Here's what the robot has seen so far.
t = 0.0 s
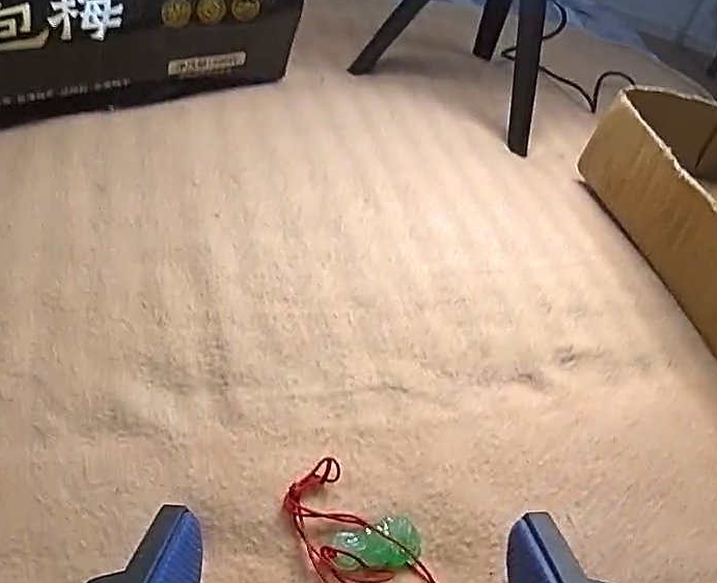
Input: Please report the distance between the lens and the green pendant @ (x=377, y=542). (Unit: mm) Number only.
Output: 193
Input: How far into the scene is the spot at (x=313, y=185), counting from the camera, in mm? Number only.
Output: 314
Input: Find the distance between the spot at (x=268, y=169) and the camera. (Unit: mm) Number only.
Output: 316
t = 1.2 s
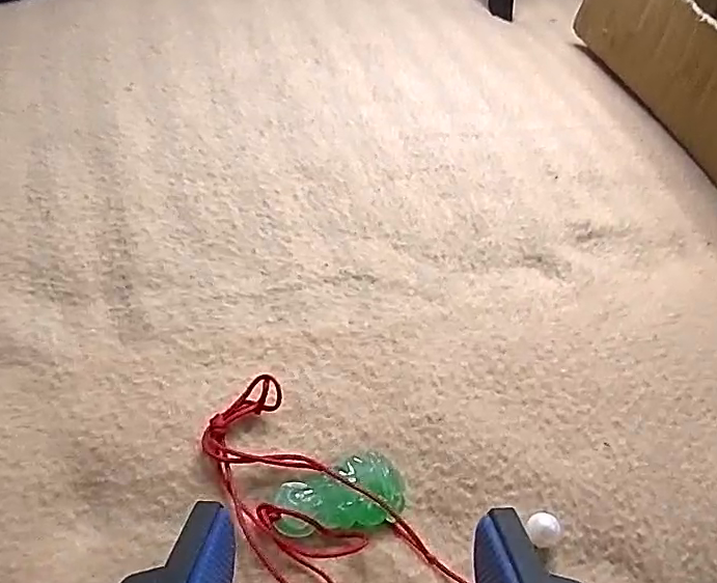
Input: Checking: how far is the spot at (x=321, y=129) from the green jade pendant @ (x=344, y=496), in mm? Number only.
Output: 129
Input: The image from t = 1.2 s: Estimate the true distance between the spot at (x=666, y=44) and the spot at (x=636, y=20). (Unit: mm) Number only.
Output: 22
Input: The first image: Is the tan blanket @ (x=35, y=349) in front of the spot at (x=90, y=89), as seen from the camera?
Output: yes
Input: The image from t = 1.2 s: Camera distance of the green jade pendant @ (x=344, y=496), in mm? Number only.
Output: 135
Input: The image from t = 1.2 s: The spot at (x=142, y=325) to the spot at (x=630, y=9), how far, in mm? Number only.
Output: 255
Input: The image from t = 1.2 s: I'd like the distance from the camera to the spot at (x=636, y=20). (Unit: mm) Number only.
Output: 261
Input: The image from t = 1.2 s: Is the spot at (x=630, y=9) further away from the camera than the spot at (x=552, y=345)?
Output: yes
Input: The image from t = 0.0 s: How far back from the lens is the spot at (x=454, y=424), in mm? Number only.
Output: 233
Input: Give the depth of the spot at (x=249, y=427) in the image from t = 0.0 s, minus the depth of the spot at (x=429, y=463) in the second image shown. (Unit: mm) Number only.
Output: 66
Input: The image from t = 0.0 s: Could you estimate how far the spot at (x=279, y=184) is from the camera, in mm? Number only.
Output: 309
